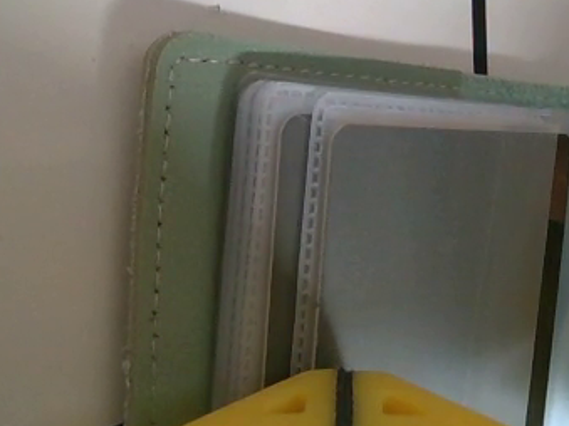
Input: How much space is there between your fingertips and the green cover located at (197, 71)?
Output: approximately 5 cm
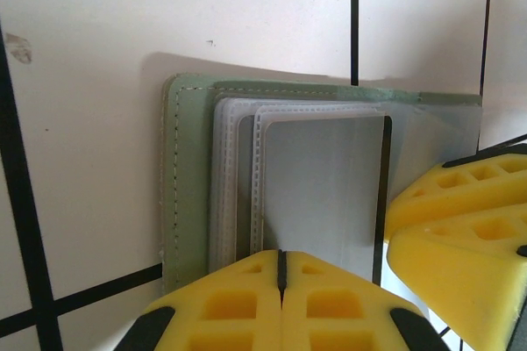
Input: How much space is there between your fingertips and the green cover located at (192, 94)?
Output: approximately 5 cm
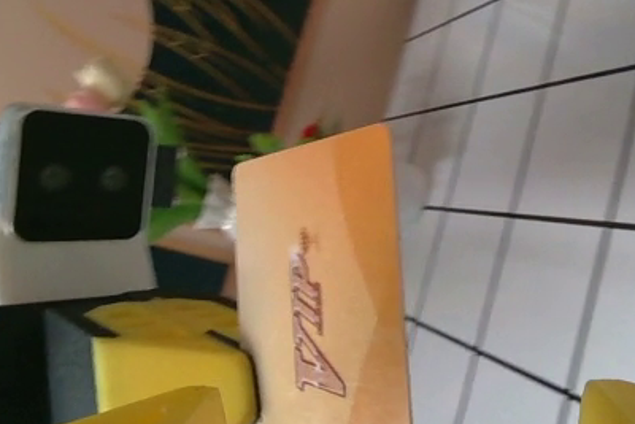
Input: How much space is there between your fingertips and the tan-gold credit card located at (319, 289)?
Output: approximately 4 cm
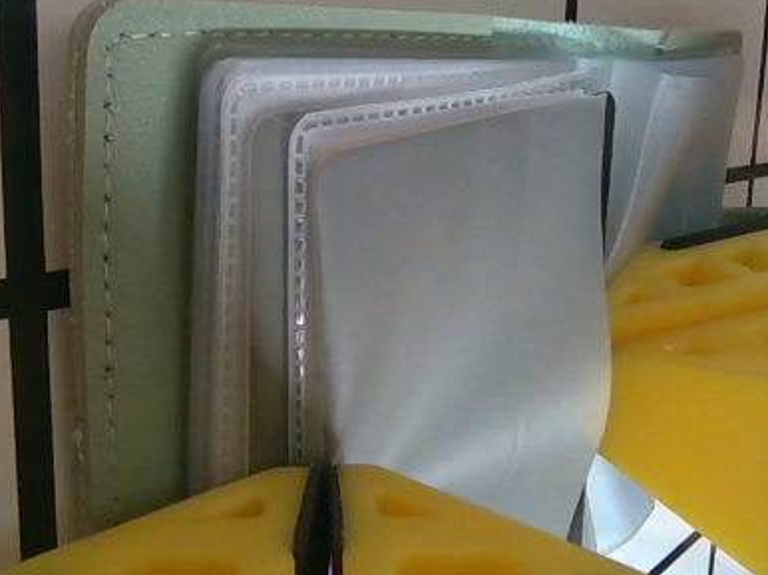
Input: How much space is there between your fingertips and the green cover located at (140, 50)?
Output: approximately 6 cm
